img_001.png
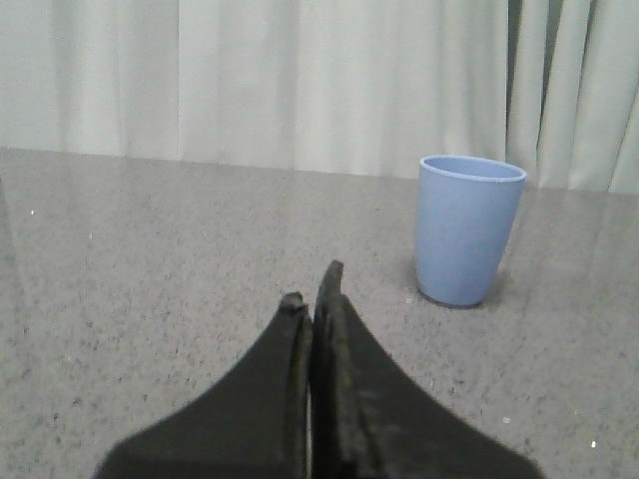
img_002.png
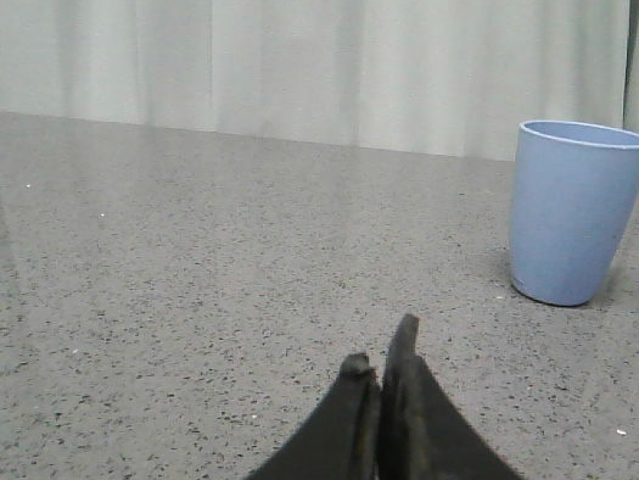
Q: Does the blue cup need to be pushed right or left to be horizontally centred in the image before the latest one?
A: left
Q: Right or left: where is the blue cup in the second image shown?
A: right
